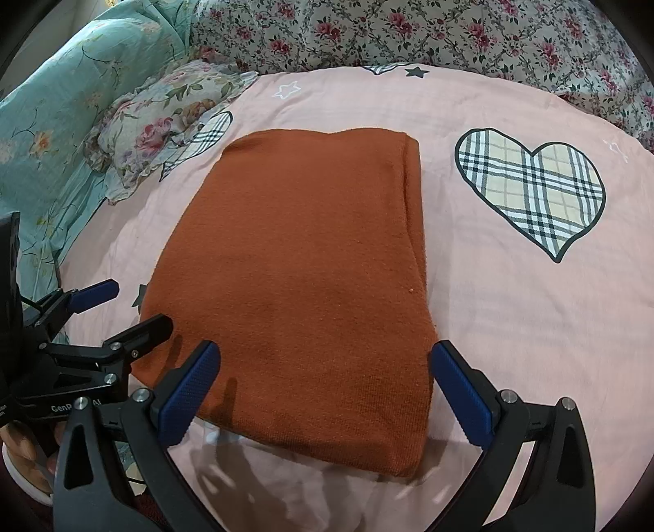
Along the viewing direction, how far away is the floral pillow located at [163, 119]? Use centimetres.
~40.8 centimeters
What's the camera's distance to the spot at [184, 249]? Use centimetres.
~19.1 centimeters
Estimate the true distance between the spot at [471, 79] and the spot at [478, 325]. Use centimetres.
~40.0 centimeters
